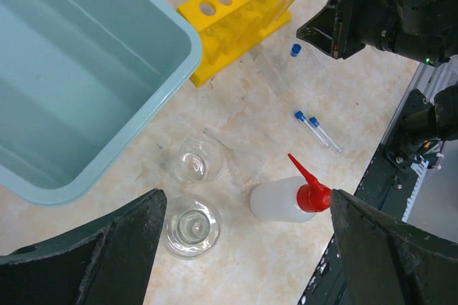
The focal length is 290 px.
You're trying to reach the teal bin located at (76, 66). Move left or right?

Left.

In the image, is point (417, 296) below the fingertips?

Yes.

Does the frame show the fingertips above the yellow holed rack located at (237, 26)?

No.

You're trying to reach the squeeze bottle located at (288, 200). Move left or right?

Right.

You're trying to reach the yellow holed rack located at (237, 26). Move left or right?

Left.

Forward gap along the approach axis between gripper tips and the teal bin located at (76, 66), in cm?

25.2 centimetres.

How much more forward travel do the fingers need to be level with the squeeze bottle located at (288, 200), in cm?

10.7 centimetres.

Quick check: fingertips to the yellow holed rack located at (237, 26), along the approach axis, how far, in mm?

390 millimetres.

